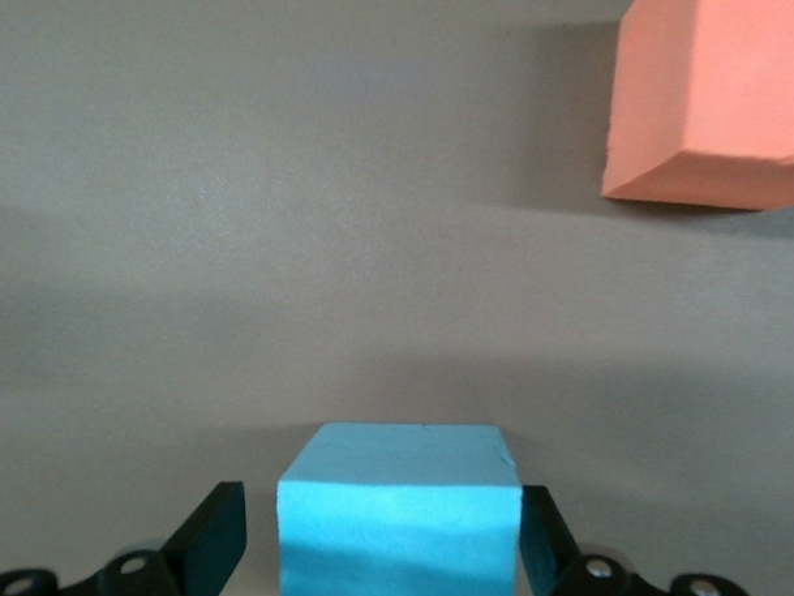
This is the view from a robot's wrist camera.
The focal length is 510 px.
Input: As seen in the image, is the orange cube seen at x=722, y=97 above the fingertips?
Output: yes
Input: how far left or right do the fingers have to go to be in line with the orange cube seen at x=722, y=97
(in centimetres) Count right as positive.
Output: +8.3
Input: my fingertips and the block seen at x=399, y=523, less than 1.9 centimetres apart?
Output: no
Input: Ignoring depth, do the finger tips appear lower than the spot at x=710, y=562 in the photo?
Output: no
